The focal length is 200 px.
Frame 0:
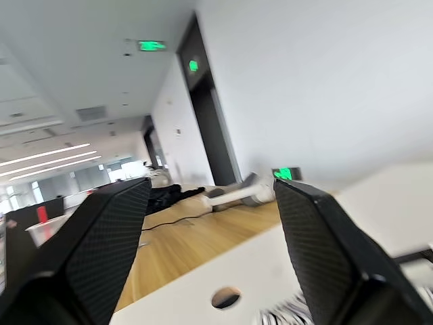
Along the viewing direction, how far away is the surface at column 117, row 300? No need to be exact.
71 millimeters
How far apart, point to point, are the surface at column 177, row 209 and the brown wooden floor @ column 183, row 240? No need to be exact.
441 millimeters
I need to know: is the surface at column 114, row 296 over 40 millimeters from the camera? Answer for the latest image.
Yes
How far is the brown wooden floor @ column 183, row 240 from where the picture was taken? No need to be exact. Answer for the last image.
613 millimeters
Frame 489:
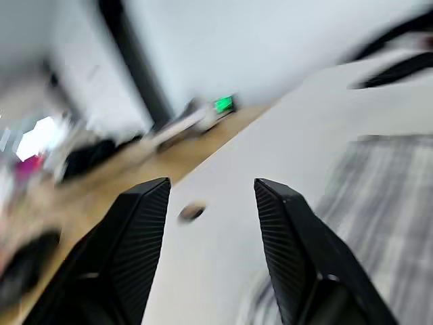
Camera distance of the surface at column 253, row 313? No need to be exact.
167 millimeters
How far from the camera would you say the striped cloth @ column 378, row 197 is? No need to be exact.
210 millimeters
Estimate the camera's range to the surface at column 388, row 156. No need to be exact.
256 millimeters
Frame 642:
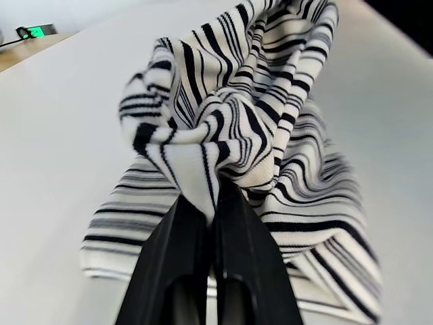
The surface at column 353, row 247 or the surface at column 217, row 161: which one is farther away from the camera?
The surface at column 353, row 247
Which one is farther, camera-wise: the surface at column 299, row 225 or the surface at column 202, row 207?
The surface at column 299, row 225
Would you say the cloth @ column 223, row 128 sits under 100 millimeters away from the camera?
Yes
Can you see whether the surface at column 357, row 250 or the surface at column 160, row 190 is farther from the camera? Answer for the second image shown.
The surface at column 357, row 250
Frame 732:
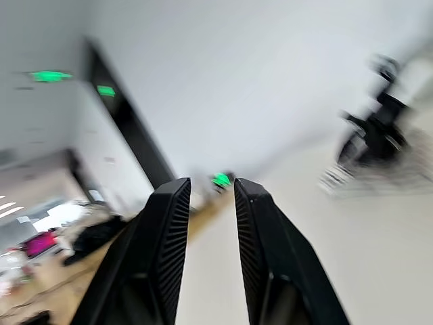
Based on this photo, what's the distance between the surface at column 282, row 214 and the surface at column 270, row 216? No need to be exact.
5 millimeters
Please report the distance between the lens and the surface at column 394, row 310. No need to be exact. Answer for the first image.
42 millimeters
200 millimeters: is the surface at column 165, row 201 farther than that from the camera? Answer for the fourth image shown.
No
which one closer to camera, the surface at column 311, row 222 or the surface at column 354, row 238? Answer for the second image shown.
The surface at column 311, row 222
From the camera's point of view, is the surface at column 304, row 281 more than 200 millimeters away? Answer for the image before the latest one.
No
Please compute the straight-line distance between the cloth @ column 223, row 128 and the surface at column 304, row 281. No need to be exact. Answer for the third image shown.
73 millimeters
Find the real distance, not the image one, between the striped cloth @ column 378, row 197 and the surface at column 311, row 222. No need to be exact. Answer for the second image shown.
202 millimeters
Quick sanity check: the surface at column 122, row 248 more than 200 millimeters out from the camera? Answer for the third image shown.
No
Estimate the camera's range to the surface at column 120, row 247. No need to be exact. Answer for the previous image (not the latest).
106 millimeters
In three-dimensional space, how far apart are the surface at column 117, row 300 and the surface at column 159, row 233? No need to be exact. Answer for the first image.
703 millimeters
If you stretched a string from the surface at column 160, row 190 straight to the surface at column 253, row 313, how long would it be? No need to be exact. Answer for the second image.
143 millimeters
